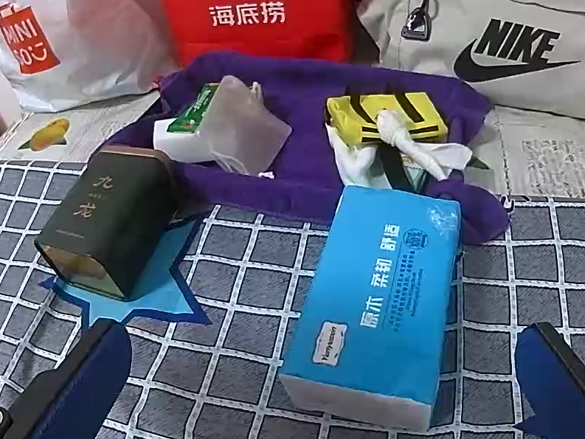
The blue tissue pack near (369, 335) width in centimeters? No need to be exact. 9 centimeters
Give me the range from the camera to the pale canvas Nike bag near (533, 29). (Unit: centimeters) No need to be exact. 43 centimeters
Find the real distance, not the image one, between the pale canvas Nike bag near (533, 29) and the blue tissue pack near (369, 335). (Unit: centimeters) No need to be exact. 38 centimeters
